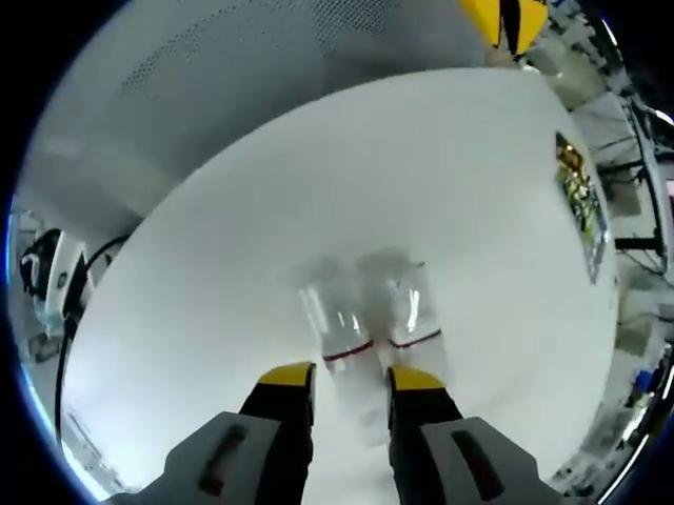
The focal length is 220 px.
From the lens, point column 380, row 211 is about 0.132 m away.
The straight-line distance between point column 220, row 223 and point column 471, row 308 is 0.179 m.
The estimated depth of point column 317, row 388 from the camera is 0.133 m.
